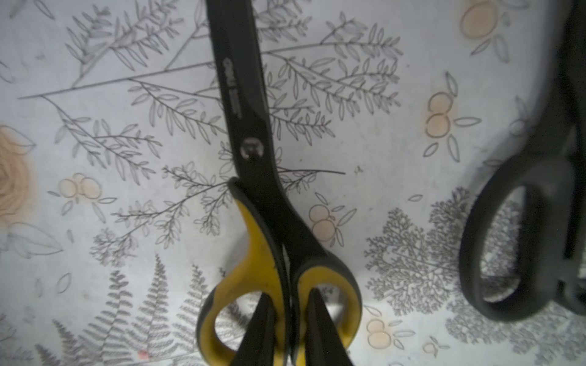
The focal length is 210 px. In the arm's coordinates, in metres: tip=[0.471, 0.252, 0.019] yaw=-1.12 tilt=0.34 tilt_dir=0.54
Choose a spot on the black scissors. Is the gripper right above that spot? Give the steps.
Black scissors: pixel (290, 324)
Going straight down, the gripper lands at: (291, 300)
Gap right in the picture ~ 0.000 m
Gap up in the picture ~ -0.002 m
Picture right, in the arm's axes = (cos(yaw), sin(yaw)) = (cos(-1.12), sin(-1.12)) = (0.436, -0.900)
Picture up, in the arm's axes = (-sin(yaw), cos(yaw)) = (0.900, 0.436)
Move = gap right * picture right + gap up * picture up = 0.000 * (0.436, -0.900) + (-0.002) * (0.900, 0.436) = (-0.002, -0.001) m
Goal = tip + move = (0.471, 0.252) + (-0.002, -0.001) = (0.469, 0.251) m
Distance to move = sqrt((-0.002)**2 + (-0.001)**2) = 0.002 m
Lined up (within 0.02 m)? 0.002 < 0.02, so yes
